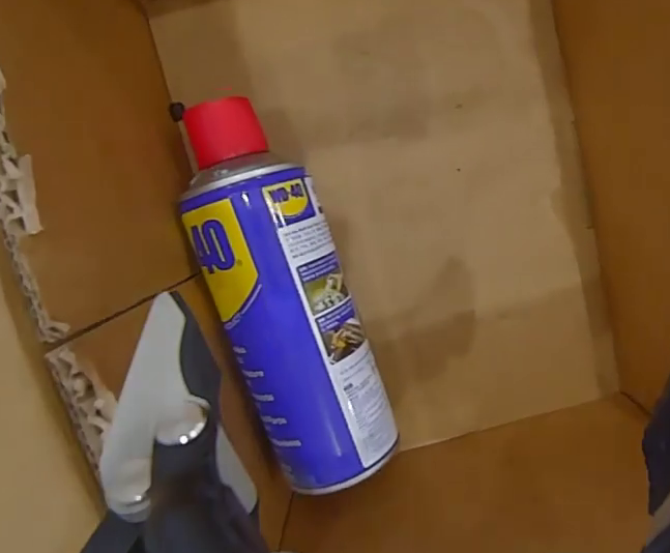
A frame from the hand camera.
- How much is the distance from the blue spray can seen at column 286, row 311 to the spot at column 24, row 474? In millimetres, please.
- roughly 110 mm
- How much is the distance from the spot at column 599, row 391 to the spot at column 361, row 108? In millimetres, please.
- roughly 229 mm
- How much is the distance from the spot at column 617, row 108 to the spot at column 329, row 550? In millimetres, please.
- roughly 262 mm
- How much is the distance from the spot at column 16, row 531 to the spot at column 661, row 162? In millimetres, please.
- roughly 261 mm
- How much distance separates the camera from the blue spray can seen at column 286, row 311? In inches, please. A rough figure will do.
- roughly 9 in
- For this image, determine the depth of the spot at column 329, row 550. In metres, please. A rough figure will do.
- roughly 0.25 m
